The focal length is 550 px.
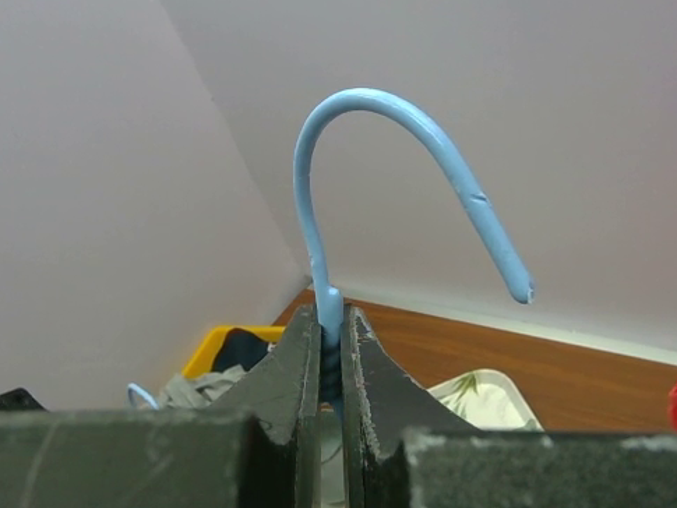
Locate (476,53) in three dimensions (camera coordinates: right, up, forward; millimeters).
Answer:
(149, 216, 588)

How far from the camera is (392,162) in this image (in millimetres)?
768

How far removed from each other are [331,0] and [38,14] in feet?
1.284

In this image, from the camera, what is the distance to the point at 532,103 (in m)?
0.588

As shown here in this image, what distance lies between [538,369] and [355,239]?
364 millimetres

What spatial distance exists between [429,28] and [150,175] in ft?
1.589

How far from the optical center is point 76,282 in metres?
0.786

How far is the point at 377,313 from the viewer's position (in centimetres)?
94.2

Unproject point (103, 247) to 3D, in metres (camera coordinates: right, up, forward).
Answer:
(-0.348, 0.009, 0.812)

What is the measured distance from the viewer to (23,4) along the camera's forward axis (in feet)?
2.292

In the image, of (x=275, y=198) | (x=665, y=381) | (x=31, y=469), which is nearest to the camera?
(x=31, y=469)

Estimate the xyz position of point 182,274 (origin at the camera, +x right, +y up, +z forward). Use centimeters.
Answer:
(-26.1, -3.4, 91.4)

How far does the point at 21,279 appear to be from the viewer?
73.3 centimetres

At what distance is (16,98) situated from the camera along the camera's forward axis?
70.5 centimetres

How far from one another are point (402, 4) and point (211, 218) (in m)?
0.498

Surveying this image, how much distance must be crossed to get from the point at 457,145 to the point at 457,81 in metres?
0.087

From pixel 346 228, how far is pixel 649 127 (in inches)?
19.76

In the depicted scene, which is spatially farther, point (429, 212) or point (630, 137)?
point (429, 212)

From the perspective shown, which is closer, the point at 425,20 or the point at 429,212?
the point at 425,20

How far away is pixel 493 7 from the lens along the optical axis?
1.788ft

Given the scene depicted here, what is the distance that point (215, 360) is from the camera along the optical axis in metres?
0.866

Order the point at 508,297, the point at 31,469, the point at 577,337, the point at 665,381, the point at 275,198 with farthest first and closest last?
the point at 275,198 > the point at 508,297 > the point at 577,337 > the point at 665,381 > the point at 31,469
